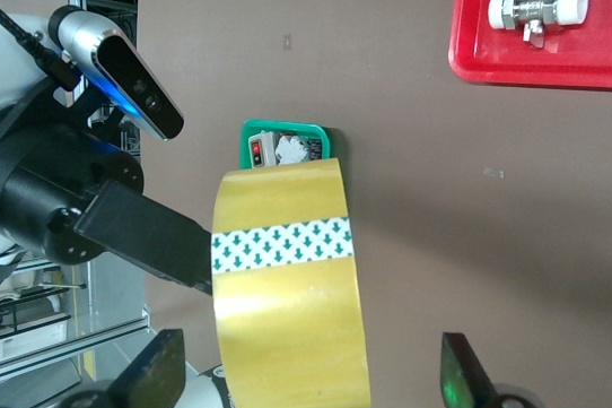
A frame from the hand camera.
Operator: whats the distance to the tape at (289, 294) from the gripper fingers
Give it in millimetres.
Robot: 28
